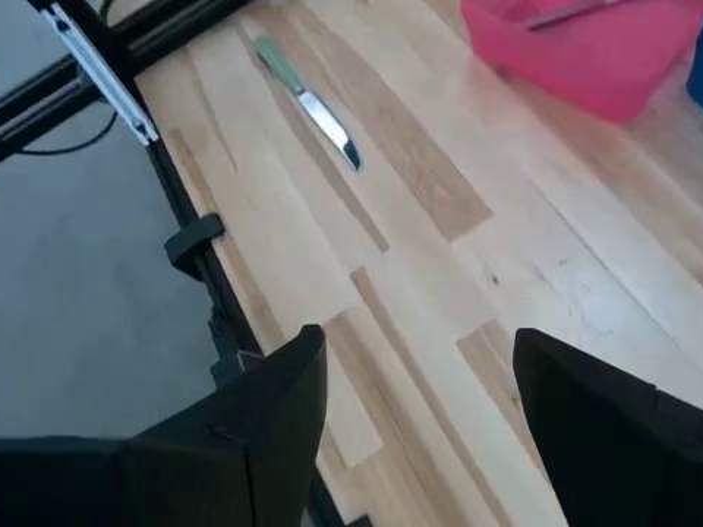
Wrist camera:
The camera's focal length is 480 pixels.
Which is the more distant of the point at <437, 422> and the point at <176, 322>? point at <176, 322>
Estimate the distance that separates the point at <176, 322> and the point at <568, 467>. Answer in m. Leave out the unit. 1.564
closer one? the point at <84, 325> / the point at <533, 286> point at <533, 286>
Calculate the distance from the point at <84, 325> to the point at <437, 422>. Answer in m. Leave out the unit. 1.586
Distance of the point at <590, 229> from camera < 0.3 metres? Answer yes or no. No
